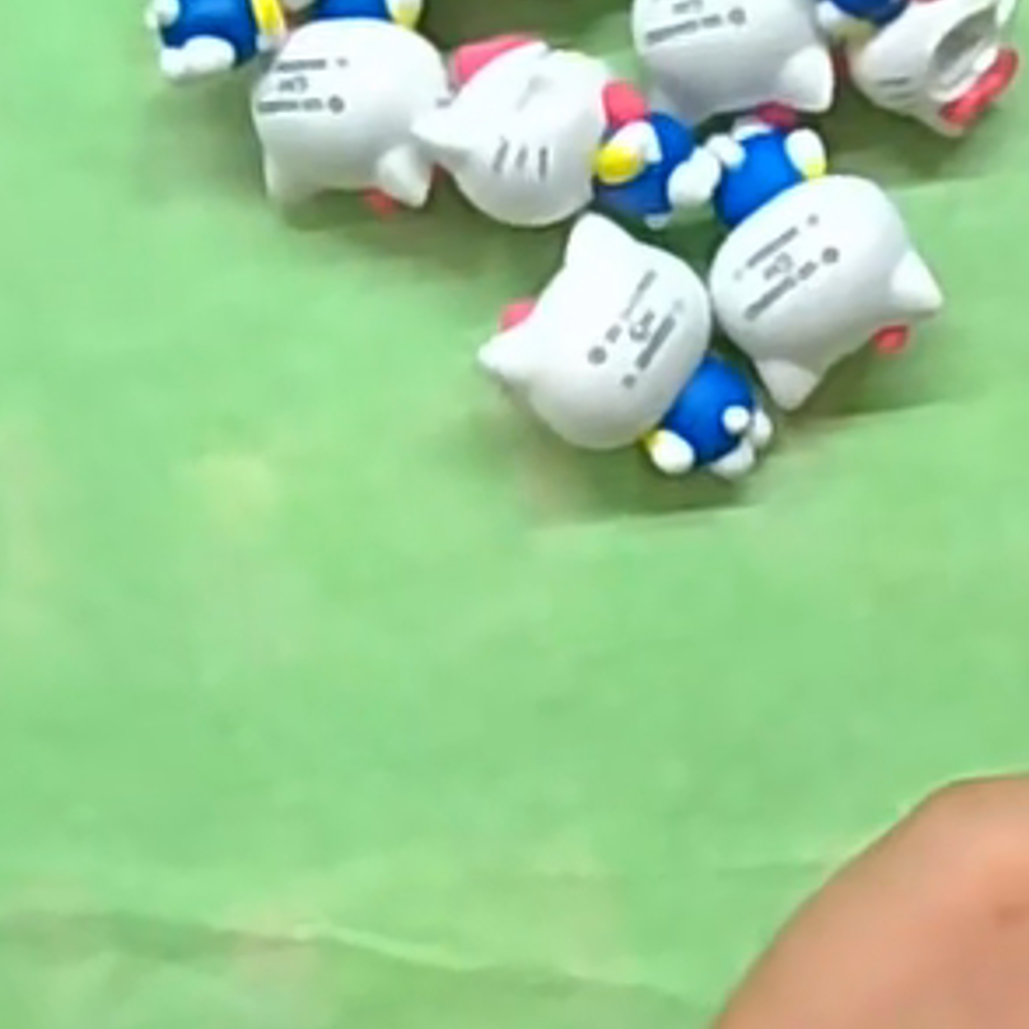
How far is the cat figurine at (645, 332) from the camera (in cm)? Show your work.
Opposite edges: (540, 289), (762, 459)
True size ≈ 3.4 cm
Apparent size = sqrt((762 - 540)^2 + (459 - 289)^2) = 280 px
Focal length ≈ 2070 px
Distance from the camera = focal length * true size / apparent size = 2070 * 3.4 / 280 = 25.1 cm
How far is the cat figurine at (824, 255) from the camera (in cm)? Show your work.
Opposite edges: (746, 133), (886, 354)
True size ≈ 3.2 cm
Apparent size = sqrt((886 - 746)^2 + (354 - 133)^2) = 262 px
Distance from the camera = focal length * true size / apparent size = 2070 * 3.2 / 262 = 25.3 cm
